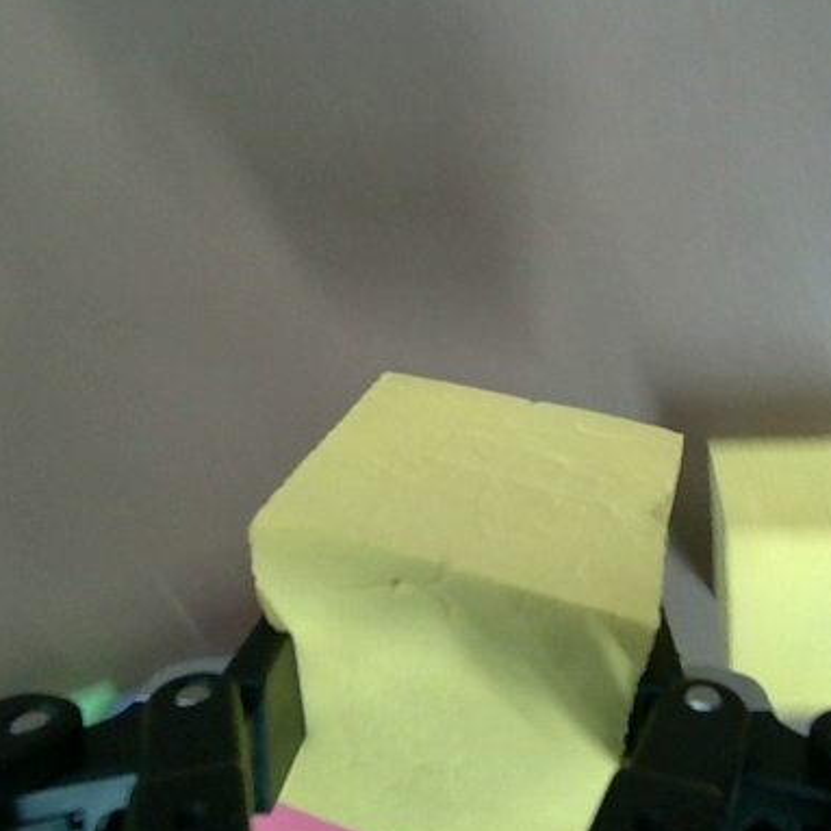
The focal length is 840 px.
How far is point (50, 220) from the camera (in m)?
0.30
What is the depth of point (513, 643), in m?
0.12
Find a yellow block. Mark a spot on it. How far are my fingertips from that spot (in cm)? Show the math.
Where the fingertips would meet: at (470, 648), depth ≈ 16.4 cm
Yellow block: at (461, 554), depth ≈ 12.3 cm
Ahead = object depth - fingertip depth = 12.3 - 16.4 = -4.1 cm
Right of the fingertips ≈ 0.1 cm
Down from the fingertips ≈ -3.0 cm
Total distance = sqrt(ahead^2 + right^2 + down^2) = sqrt((-4.1)^2 + 0.1^2 + (-3.0)^2) = 5.1 cm
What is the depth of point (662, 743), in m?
0.10
